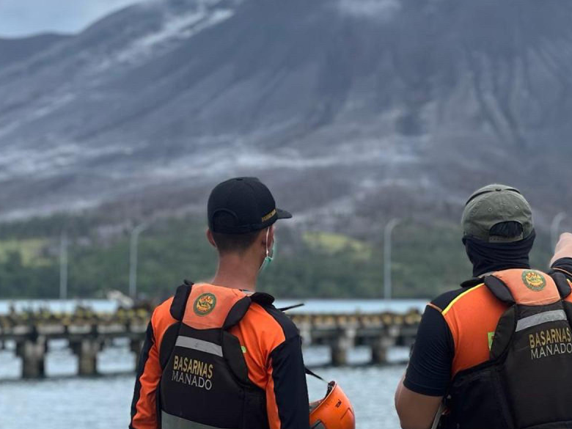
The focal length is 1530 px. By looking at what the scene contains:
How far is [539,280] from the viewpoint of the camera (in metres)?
7.48

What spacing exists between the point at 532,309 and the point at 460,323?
14.0 inches

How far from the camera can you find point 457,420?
24.8 ft

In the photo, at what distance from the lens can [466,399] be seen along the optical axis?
747 cm

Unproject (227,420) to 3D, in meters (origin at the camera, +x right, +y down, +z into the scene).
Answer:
(-0.28, 1.00, 7.49)

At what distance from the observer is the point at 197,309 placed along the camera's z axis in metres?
7.59

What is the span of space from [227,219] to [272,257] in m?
0.33

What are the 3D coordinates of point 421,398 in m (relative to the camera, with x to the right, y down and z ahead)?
(0.65, 0.89, 7.42)

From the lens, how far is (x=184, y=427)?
7.65 meters

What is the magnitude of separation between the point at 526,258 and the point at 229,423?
1.74 meters

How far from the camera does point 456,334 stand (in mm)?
7377

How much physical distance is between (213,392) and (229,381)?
10 cm

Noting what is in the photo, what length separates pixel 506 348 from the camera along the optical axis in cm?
736

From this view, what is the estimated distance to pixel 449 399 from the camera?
7.57 m

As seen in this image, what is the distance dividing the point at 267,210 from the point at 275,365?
2.72 ft

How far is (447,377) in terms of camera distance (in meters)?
7.44

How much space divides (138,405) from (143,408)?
0.18ft

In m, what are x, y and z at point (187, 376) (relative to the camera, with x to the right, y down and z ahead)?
(-0.49, 0.80, 7.64)
